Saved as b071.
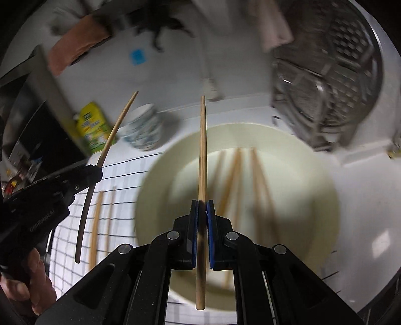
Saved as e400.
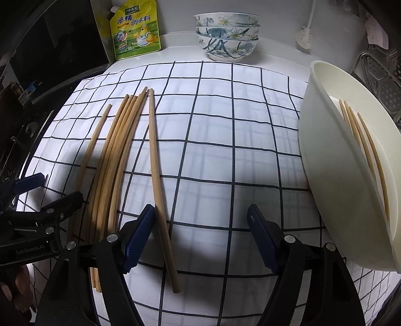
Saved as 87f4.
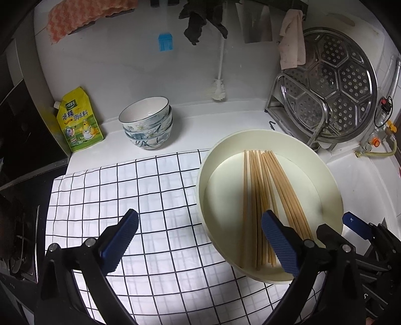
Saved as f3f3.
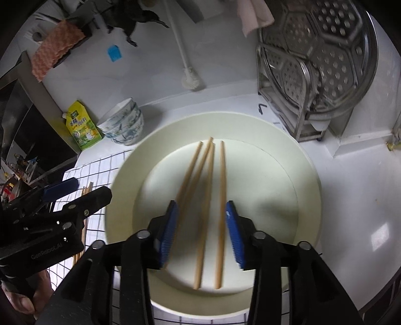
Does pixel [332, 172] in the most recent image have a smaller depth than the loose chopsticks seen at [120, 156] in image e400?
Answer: no
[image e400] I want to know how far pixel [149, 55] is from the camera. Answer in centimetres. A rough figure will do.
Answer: approx. 27 centimeters
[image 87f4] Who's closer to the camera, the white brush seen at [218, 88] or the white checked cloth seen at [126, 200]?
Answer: the white checked cloth
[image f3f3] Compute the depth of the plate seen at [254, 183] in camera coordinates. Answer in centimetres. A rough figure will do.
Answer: approx. 22 centimeters
